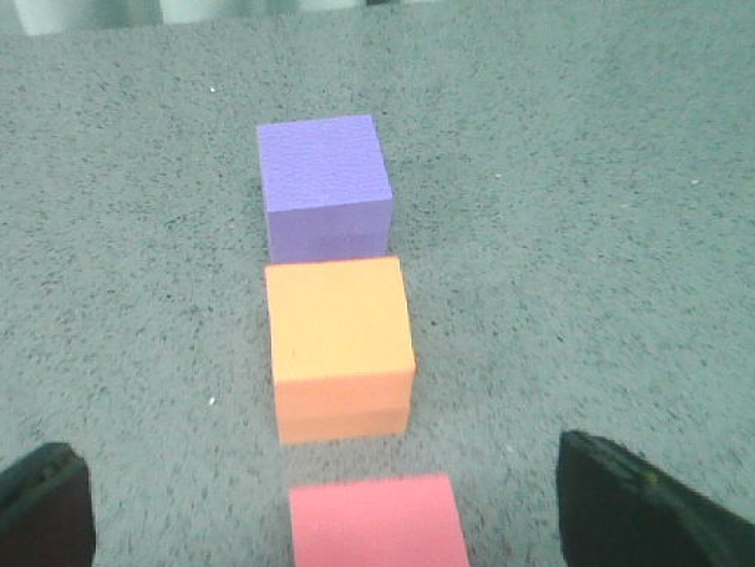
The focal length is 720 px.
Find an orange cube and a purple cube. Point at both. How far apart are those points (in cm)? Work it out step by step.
Orange cube: pixel (341, 332), depth ~ 29.6 cm
Purple cube: pixel (325, 180), depth ~ 34.6 cm
Offset in the image plane ~ 7.2 cm
Depth offset = 34.6 - 29.6 = 5.0 cm
Straight-line distance = sqrt(offset in the image plane**2 + depth offset**2) = sqrt(7.2**2 + 5.0**2) = 8.8 cm
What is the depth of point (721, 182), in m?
0.427
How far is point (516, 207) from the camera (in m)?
0.416
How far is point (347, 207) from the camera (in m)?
0.340
